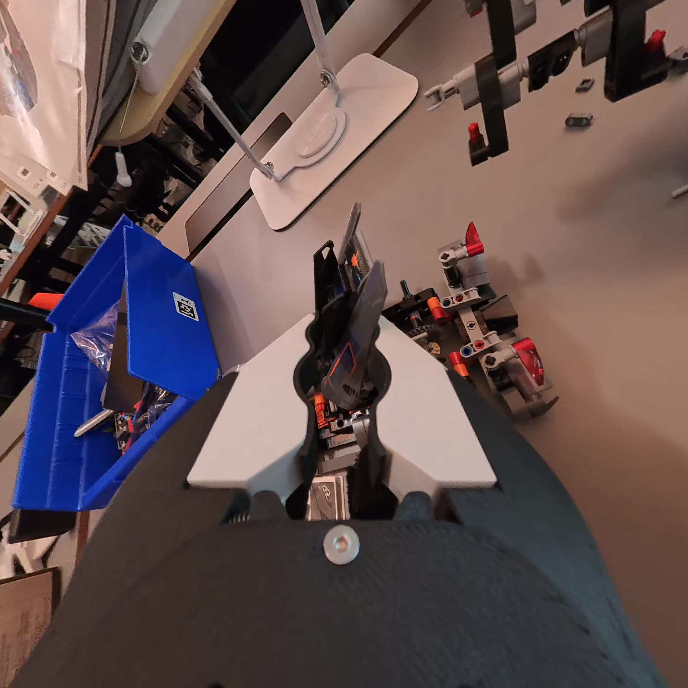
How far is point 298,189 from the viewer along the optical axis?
0.36m

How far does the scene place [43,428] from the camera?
339mm

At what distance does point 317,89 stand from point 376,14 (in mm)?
118

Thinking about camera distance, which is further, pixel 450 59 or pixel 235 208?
pixel 235 208

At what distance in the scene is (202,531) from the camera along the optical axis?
5.4 cm

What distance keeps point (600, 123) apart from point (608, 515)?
0.811 feet

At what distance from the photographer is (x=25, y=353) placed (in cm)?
268.9

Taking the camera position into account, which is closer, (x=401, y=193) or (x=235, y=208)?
(x=401, y=193)

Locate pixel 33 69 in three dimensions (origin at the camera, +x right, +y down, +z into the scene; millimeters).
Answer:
(-216, -191, 201)

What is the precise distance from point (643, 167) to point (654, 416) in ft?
0.50

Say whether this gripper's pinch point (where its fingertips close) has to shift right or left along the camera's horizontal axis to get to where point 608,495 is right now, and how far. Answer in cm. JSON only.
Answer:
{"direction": "right", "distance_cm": 13.2}

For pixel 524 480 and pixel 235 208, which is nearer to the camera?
pixel 524 480

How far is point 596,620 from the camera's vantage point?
0.144 feet

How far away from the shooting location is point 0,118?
0.706 feet

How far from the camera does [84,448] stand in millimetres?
352

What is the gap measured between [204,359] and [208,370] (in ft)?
0.05

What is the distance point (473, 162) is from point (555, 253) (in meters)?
0.09

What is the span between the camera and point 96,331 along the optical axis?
0.43 m

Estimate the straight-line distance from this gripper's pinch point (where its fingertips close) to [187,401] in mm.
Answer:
197

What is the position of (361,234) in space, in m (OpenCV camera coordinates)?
(0.008, -0.052, 0.136)

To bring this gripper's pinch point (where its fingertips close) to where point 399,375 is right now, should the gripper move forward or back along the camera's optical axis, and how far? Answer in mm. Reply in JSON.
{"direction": "back", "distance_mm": 59}

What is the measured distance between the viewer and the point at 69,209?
147.7cm

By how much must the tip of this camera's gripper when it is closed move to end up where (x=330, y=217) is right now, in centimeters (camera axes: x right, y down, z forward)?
(-1.5, -12.5, 16.9)

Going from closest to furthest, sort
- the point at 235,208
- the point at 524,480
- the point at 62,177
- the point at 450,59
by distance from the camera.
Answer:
the point at 524,480
the point at 62,177
the point at 450,59
the point at 235,208

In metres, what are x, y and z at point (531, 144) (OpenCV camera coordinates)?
(0.144, -0.153, 0.221)

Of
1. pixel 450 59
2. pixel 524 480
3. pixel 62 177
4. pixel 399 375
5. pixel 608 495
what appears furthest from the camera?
pixel 450 59

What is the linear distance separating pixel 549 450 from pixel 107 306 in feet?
1.86
